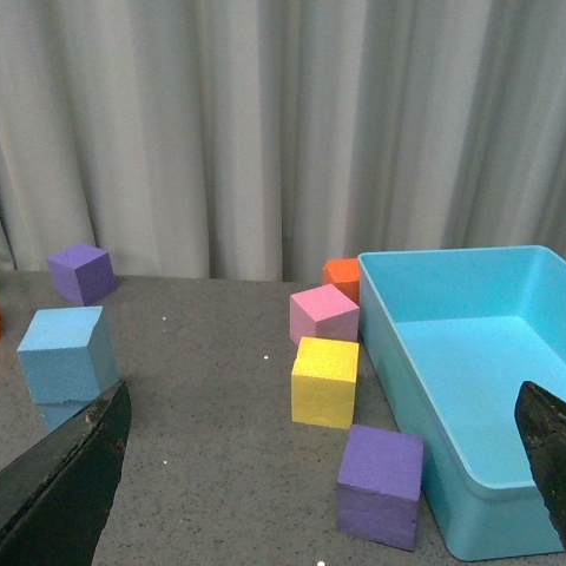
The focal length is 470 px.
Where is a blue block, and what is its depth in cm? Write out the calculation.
Position in the image: (66, 359)
Edges: (55, 309), (76, 401)
Size in the image = √((76 − 55)² + (401 − 309)²) = 94 px
Real size ≈ 8.5 cm
Depth = focal length × real size ÷ size in the image = 470 × 8.5 ÷ 94 = 42.5 cm
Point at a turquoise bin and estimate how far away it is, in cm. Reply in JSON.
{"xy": [461, 324], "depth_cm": 60.2}
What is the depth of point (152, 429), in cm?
45.8
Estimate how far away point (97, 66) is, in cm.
58.8
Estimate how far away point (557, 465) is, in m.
0.086
